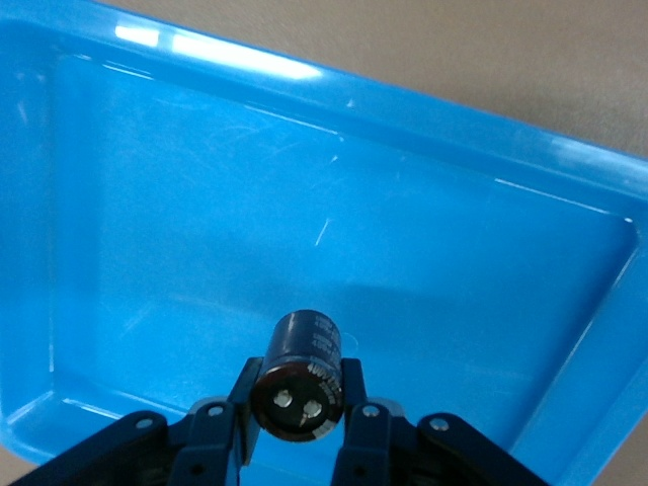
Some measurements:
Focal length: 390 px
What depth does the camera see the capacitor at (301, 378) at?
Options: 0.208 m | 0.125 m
0.125 m
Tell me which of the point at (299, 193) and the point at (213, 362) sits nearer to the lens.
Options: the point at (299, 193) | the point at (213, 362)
the point at (299, 193)
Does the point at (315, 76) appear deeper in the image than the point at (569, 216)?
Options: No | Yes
No
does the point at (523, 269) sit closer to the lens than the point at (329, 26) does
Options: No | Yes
No
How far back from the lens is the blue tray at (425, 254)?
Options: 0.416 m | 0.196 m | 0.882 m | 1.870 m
0.196 m
